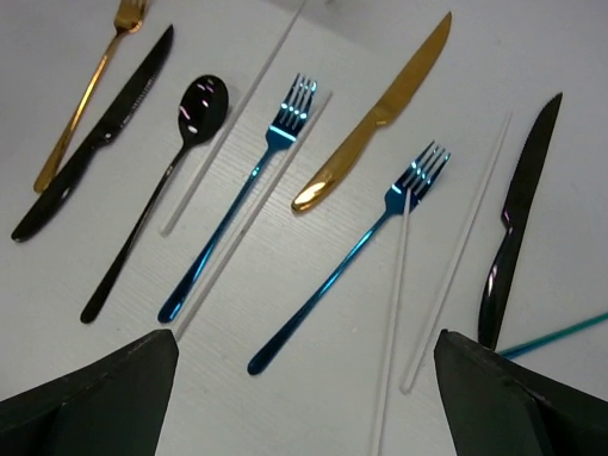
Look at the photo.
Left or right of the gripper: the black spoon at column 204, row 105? left
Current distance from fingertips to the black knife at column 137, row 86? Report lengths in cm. 31.4 centimeters
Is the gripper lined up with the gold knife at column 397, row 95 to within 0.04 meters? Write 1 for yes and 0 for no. 0
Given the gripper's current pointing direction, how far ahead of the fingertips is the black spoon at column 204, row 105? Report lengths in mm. 243 millimeters
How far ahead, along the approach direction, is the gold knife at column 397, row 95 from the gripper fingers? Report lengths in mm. 266 millimeters
